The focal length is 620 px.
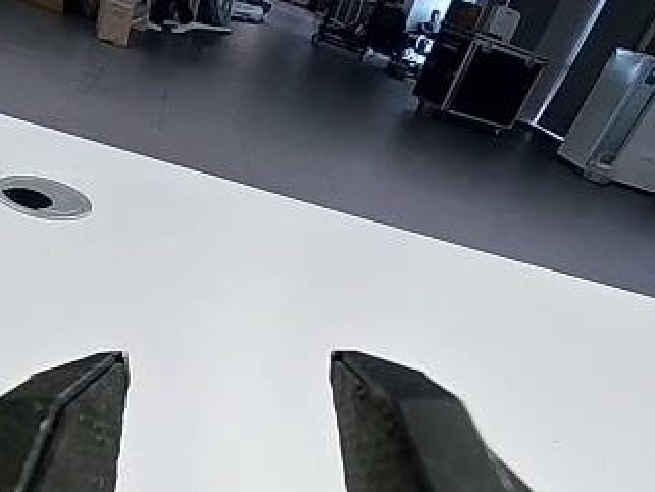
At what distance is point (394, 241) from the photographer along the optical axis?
51.5 centimetres

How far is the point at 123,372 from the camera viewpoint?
98mm

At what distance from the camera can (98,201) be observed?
15.32 inches

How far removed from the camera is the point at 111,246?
1.129ft

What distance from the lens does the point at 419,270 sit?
0.481 m

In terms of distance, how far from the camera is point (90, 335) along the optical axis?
26.4 centimetres

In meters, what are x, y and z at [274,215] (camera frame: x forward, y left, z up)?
(0.477, 0.041, 0.023)

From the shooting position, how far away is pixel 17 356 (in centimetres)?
23.2

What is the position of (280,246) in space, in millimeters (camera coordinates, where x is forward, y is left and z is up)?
(430, 33, 0)

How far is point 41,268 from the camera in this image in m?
0.296

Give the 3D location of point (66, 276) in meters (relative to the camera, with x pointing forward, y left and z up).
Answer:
(0.299, 0.132, -0.015)

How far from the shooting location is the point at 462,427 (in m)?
0.070
